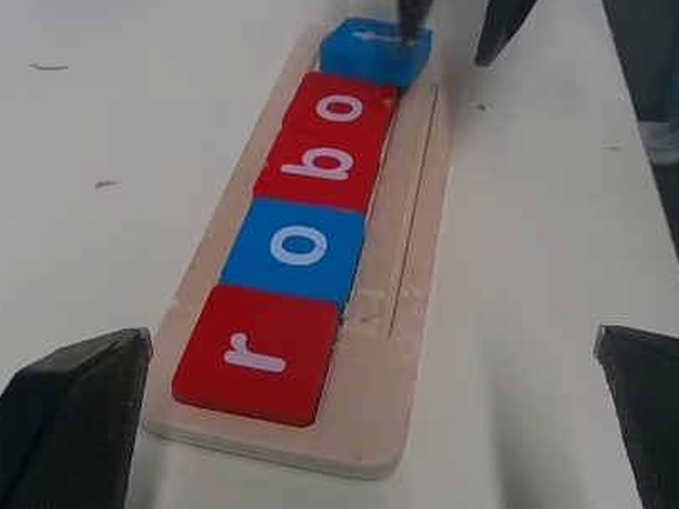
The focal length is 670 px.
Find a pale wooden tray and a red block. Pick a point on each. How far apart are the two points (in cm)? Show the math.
Pale wooden tray: at (357, 438), depth ≈ 14.5 cm
Red block: at (257, 354), depth ≈ 14.9 cm
Offset across the image ≈ 2.8 cm
Depth offset = 14.9 − 14.5 = 0.4 cm
Straight-line distance = √(offset across the image² + depth offset²) = √(2.8² + 0.4²) = 2.8 cm
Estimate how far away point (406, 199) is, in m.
0.196
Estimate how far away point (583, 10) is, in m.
0.278
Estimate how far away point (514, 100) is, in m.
0.236
